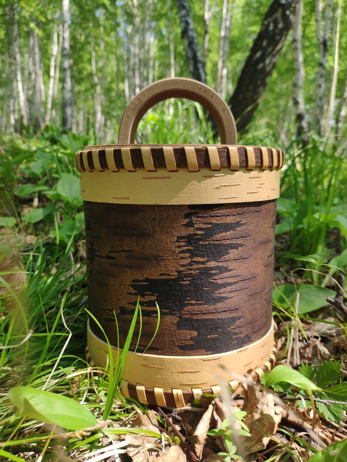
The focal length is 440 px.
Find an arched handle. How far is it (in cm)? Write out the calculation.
Pixel: (177, 92)
Edges: (126, 107), (228, 107)
Size in pixels = 228 - 126 = 102 px
Physical size: about 8.1 cm
Depth = focal length * physical size / size in pixels = 440 * 8.1 / 102 = 34.9 cm
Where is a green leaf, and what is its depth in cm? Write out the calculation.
Pixel: (51, 408)
Edges: (8, 394), (96, 422)
Size in pixels = sqrt((96 - 8)^2 + (422 - 394)^2) = 92 px
Physical size: about 4.8 cm
Depth = focal length * physical size / size in pixels = 440 * 4.8 / 92 = 23.0 cm
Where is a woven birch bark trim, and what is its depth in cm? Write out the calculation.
Pixel: (177, 157)
Edges: (75, 159), (283, 157)
Size in pixels = sqrt((283 - 75)^2 + (159 - 157)^2) = 208 px
Physical size: about 13.7 cm
Depth = focal length * physical size / size in pixels = 440 * 13.7 / 208 = 29.0 cm
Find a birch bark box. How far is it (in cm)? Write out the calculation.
Pixel: (180, 252)
Edges: (173, 78), (189, 402)
Size in pixels = sqrt((189 - 173)^2 + (402 - 78)^2) = 324 px
Physical size: about 22.7 cm
Depth = focal length * physical size / size in pixels = 440 * 22.7 / 324 = 30.8 cm
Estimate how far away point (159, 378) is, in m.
0.313
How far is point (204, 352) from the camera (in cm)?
31.3
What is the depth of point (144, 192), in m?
0.296
